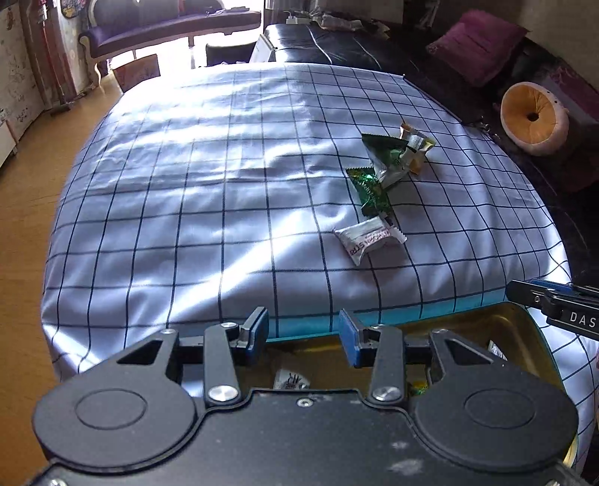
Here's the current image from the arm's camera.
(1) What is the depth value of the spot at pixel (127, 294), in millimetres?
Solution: 194
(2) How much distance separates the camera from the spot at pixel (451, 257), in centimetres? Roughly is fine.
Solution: 25
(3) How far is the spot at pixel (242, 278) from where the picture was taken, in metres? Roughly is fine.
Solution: 0.21
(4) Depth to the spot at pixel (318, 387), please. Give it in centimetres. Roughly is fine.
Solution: 19
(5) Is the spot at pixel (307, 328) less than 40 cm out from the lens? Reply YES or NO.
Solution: YES
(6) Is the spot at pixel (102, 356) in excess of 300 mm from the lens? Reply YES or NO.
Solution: NO
